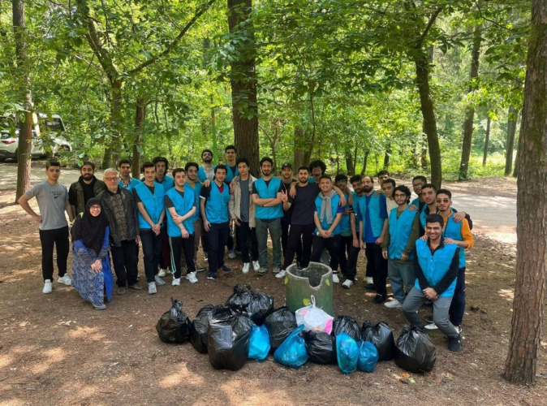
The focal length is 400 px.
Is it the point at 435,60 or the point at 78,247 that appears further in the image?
the point at 435,60

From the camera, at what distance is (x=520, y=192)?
3.77 metres

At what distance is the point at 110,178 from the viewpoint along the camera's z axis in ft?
18.1

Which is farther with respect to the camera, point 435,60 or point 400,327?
point 435,60

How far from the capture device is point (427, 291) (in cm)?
449

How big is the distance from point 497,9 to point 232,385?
25.2 feet

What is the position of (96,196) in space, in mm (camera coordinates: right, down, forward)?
(-2443, -84, 5512)

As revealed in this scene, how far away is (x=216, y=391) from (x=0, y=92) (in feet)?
22.2

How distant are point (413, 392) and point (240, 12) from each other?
18.9 feet

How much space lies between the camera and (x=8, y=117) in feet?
17.1

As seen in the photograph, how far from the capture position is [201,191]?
6.45m

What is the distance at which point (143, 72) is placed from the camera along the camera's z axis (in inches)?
336

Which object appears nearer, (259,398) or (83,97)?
(259,398)

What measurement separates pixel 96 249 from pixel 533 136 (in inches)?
206

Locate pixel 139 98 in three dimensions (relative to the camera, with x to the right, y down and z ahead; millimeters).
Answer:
(-2518, -1955, 7465)

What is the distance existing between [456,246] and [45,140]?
565 centimetres

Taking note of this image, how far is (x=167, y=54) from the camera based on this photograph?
300 inches

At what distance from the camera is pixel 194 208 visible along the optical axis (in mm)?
6211

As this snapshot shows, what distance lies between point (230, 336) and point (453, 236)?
287cm

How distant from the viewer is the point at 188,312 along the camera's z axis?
210 inches

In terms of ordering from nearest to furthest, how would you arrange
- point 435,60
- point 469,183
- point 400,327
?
point 400,327 < point 469,183 < point 435,60

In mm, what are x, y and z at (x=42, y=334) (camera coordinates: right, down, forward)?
(-2731, 1551, 4711)

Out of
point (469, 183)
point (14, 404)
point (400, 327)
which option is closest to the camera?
point (14, 404)
